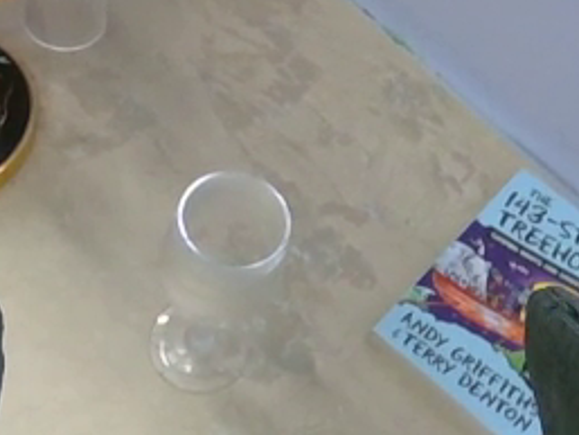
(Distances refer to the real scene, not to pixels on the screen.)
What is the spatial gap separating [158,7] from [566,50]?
0.334 m

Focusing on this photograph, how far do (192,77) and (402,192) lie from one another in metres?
0.192

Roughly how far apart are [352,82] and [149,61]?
0.169 metres

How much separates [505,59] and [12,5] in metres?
0.406

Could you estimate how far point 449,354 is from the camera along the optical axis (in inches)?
24.21

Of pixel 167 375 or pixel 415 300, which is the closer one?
pixel 167 375

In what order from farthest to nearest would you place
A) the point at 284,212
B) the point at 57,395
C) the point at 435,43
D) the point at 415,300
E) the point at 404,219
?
the point at 435,43
the point at 404,219
the point at 415,300
the point at 57,395
the point at 284,212

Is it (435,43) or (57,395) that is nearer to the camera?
(57,395)

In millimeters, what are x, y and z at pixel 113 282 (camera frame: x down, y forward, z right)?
(46, 618, -123)

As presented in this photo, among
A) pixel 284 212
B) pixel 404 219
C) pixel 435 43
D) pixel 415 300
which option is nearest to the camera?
pixel 284 212

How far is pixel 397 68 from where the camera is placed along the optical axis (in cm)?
76.1

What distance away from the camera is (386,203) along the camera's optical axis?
690 millimetres

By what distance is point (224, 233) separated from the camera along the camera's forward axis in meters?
0.469

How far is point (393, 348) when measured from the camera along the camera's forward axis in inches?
24.17

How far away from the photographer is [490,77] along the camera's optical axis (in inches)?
29.17

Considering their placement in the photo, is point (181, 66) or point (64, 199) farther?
point (181, 66)

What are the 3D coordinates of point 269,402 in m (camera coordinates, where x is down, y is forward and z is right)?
(0.124, 0.596, -0.014)

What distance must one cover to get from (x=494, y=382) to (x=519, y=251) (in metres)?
0.109

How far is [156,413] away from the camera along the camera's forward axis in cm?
57.8

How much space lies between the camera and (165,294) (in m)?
0.620

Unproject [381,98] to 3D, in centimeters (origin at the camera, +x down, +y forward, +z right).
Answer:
(-10.0, 74.2, 7.7)

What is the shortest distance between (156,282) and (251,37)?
0.243m

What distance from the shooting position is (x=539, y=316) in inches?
5.64
